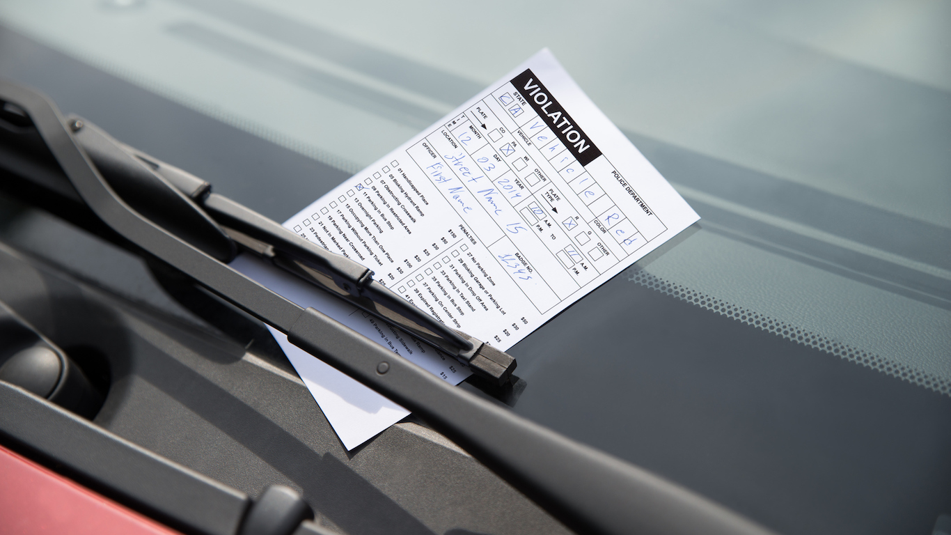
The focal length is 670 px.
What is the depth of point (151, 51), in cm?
37.2
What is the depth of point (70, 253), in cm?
32.6
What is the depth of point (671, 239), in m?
0.294
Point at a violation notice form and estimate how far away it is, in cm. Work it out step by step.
Position in the image: (486, 225)
Opposite edges: (288, 354), (623, 137)
Apparent size = √((623 − 288)² + (354 − 137)²) = 399 px
Physical size ≈ 18.0 cm
Distance = focal length × physical size ÷ apparent size = 670 × 18.0 ÷ 399 = 30.2 cm
